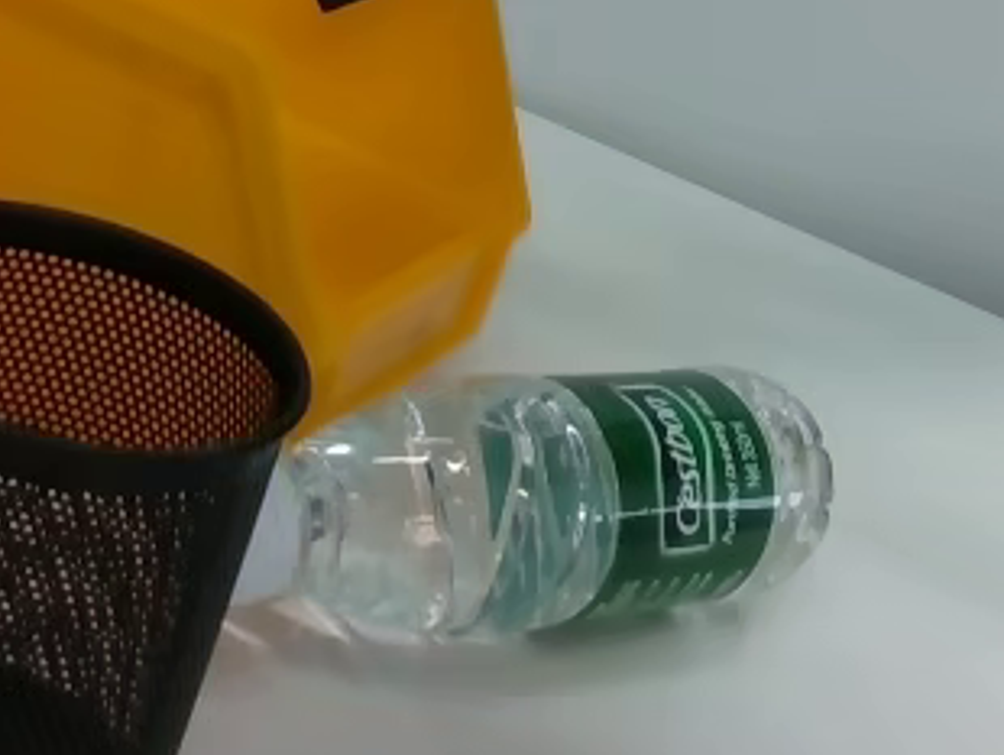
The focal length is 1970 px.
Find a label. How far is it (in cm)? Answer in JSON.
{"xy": [688, 442], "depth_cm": 47.1}
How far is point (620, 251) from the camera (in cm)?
73.8
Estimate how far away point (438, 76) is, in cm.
55.4
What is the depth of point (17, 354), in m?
0.356
